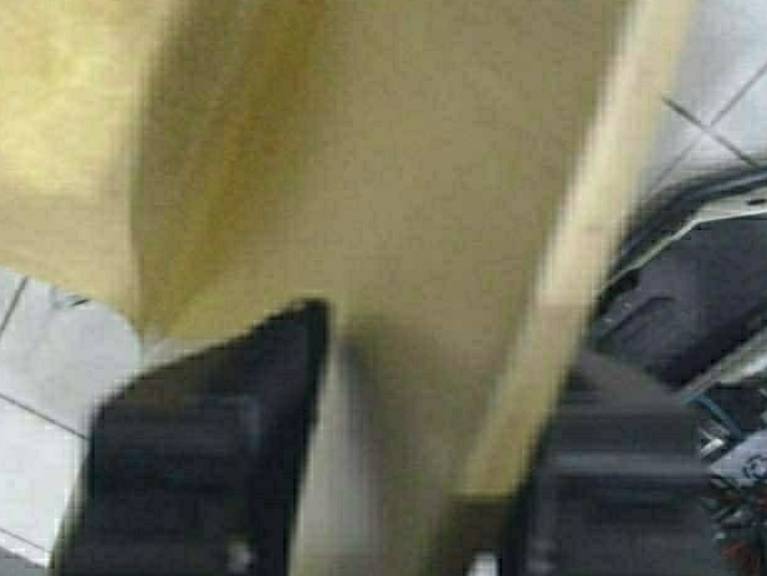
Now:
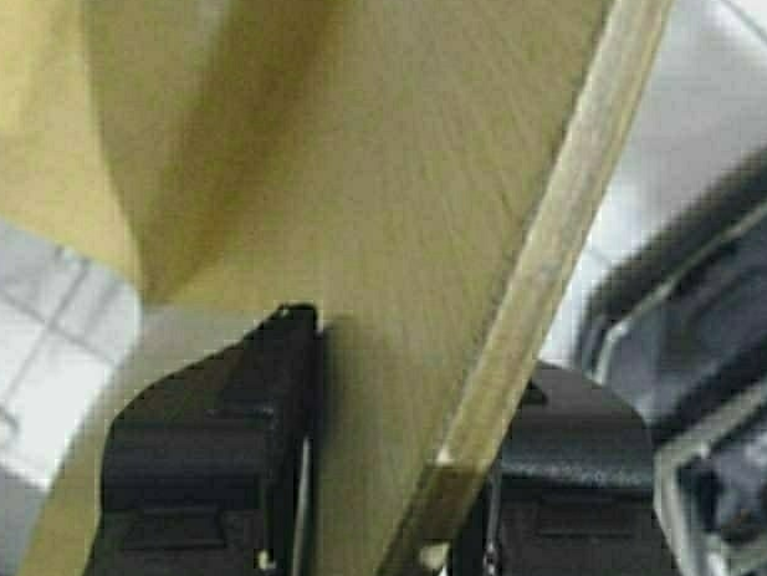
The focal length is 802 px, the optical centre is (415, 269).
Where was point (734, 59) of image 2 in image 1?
out of view
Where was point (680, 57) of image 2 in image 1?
out of view
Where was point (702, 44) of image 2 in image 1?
out of view
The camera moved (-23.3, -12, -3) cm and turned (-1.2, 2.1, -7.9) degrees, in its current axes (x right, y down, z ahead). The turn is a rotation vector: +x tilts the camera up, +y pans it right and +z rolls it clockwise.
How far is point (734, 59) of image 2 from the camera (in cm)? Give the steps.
In image 1: out of view, so can't triangulate
Estimated depth ≈ 79.0 cm
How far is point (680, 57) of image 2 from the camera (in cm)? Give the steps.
In image 1: out of view, so can't triangulate
Estimated depth ≈ 79.4 cm
